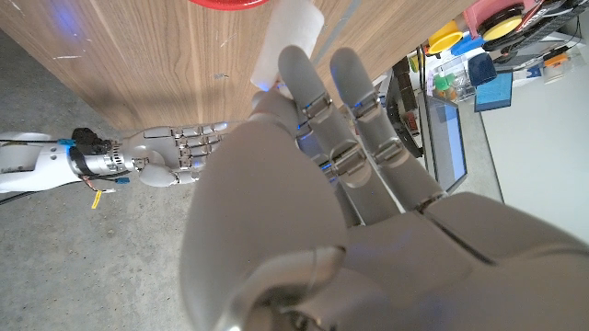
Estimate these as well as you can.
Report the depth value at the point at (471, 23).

approximately 52.1 cm

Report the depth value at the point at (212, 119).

approximately 64.7 cm

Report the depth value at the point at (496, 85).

approximately 130.2 cm

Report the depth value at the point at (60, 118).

approximately 70.0 cm

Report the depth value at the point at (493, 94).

approximately 130.1 cm

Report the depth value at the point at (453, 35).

approximately 57.8 cm

